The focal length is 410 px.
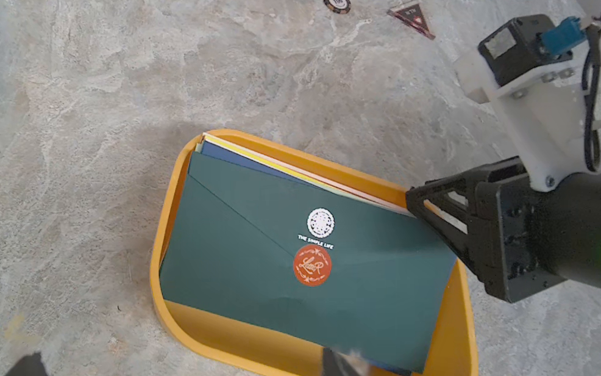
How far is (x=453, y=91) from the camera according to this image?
564 millimetres

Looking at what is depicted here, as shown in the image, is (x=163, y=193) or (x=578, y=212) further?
(x=163, y=193)

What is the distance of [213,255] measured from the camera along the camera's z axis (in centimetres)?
30.5

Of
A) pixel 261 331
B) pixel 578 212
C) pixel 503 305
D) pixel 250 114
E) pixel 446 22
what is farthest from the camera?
pixel 446 22

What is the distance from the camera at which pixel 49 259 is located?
283 mm

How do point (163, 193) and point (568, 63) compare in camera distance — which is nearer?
point (568, 63)

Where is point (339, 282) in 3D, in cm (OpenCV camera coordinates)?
(2.3, 6.3, 33.2)

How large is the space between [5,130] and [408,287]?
344 mm

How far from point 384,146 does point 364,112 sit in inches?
1.63

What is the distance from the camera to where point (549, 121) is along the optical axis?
29.5cm

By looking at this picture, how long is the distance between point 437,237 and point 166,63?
278 millimetres

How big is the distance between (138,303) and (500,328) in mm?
329

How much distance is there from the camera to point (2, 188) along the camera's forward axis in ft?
0.925

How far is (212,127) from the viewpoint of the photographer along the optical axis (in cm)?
38.9

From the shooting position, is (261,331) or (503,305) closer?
(261,331)

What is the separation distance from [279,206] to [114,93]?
0.189 m

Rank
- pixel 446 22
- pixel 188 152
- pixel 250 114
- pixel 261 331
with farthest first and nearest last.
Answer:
pixel 446 22 > pixel 250 114 > pixel 261 331 > pixel 188 152

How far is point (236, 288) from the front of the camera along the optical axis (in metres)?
0.312

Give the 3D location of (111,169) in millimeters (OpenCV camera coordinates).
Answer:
(-164, -13, 329)

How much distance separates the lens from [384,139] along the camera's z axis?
48.3cm

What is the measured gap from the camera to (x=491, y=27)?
0.663 meters

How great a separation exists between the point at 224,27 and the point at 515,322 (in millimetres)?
389

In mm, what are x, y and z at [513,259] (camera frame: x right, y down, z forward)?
(115, 35, 286)
